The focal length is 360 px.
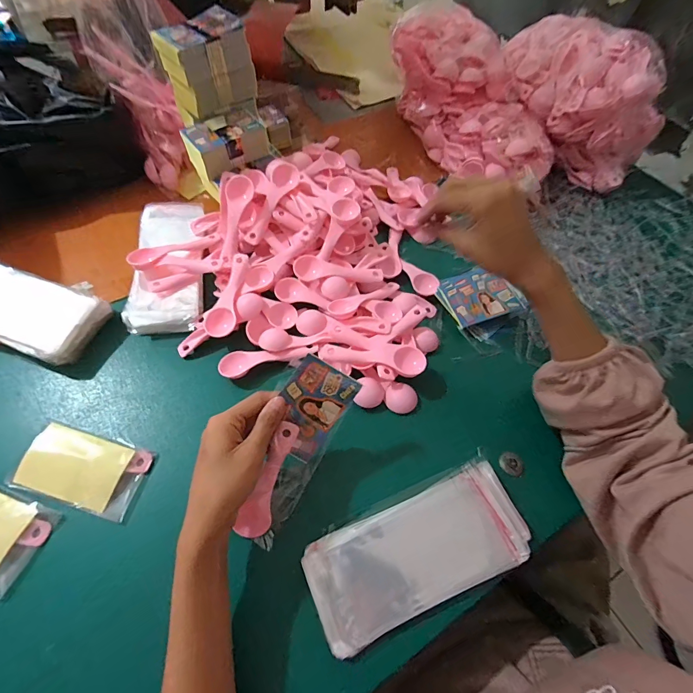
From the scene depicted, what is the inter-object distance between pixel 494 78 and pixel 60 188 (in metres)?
0.67

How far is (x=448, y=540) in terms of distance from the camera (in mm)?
330

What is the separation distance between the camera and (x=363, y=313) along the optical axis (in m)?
0.45

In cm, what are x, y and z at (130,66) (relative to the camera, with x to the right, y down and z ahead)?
(-30.7, -39.7, 50.9)

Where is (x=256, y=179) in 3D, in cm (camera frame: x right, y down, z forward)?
(-11.8, -21.9, 46.9)

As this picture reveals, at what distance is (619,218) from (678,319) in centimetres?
20.2

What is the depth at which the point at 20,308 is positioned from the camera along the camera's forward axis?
398 mm

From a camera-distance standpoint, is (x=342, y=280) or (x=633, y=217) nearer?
(x=342, y=280)

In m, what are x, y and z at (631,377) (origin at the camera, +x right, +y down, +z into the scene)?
(0.236, 0.025, 0.297)

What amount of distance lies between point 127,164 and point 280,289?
31.3 centimetres

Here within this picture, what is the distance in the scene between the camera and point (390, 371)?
0.39 meters

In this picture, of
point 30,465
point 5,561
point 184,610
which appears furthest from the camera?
point 30,465

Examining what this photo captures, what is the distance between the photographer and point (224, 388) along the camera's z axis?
1.327 feet

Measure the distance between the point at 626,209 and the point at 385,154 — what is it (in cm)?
40.9

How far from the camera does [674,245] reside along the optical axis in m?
0.54

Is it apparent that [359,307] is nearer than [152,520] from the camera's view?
No

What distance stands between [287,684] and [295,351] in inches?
11.56

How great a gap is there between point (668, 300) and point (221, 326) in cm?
58.1

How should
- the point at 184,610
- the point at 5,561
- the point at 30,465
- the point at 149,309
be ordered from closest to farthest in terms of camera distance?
the point at 184,610, the point at 5,561, the point at 30,465, the point at 149,309

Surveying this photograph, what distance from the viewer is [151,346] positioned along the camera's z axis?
42.9cm

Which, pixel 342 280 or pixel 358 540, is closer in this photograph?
pixel 358 540

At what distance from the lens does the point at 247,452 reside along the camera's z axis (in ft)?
0.93

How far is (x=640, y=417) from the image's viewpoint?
11.39 inches
